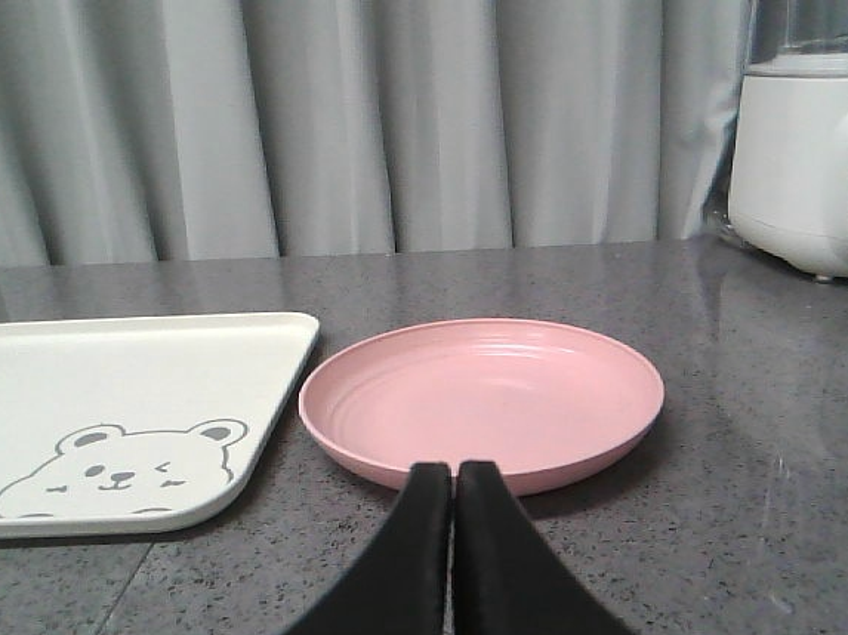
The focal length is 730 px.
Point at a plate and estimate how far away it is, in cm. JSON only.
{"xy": [539, 398], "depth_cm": 43.2}
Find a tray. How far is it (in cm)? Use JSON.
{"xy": [128, 425], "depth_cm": 42.9}
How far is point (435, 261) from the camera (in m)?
0.764
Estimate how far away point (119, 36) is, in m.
0.736
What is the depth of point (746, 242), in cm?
74.7
